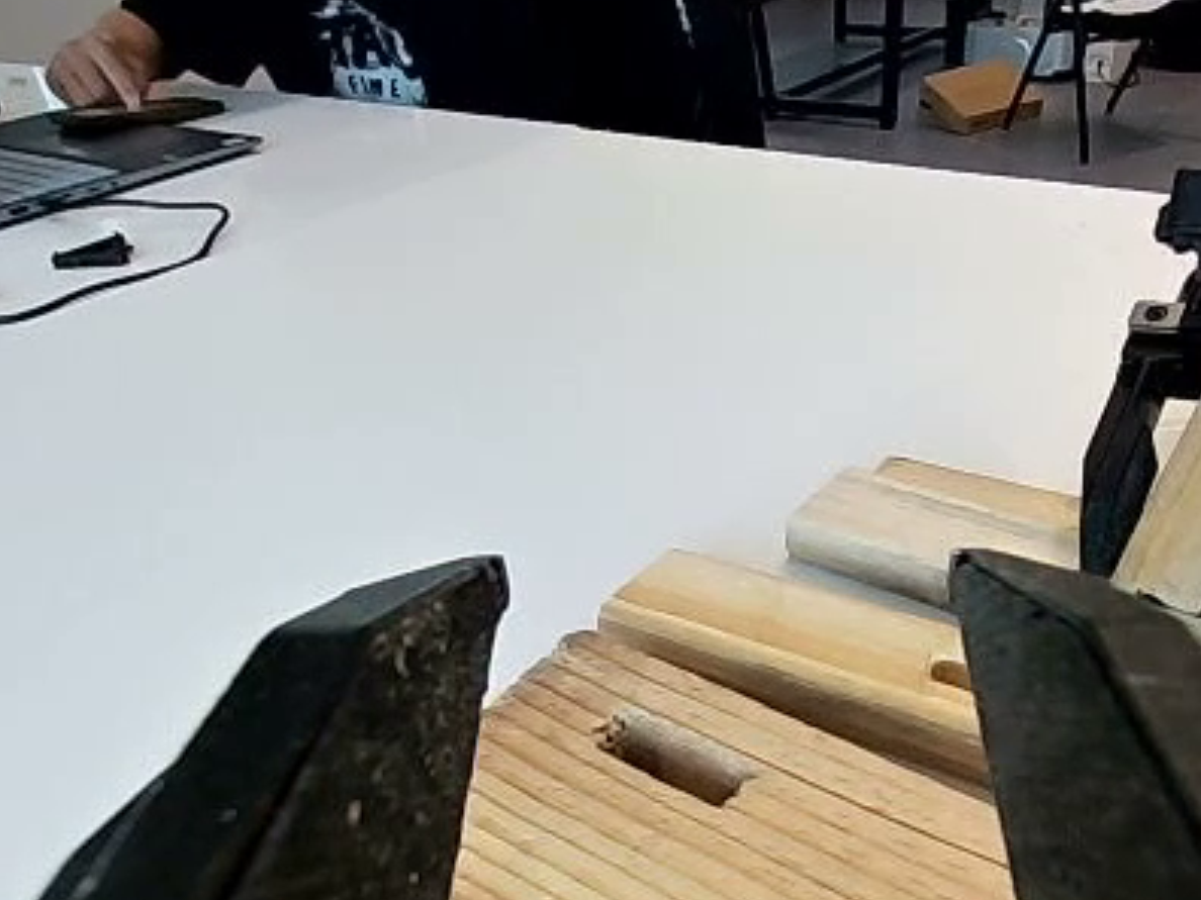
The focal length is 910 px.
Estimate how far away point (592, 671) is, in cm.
24.6
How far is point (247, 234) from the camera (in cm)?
64.9
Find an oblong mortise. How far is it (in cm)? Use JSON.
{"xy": [635, 734], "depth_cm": 22.9}
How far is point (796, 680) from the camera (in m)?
0.24
